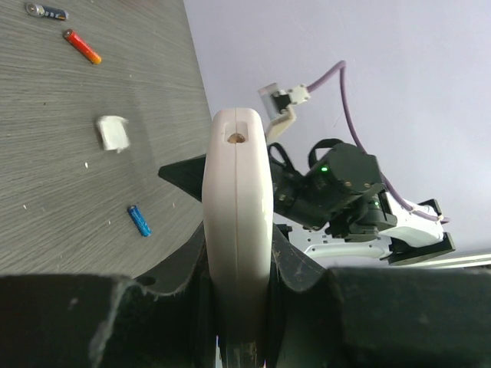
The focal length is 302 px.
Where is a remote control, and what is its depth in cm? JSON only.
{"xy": [238, 222], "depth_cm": 7.1}
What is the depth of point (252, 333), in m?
0.087
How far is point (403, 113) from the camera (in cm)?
74.2
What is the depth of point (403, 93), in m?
0.730
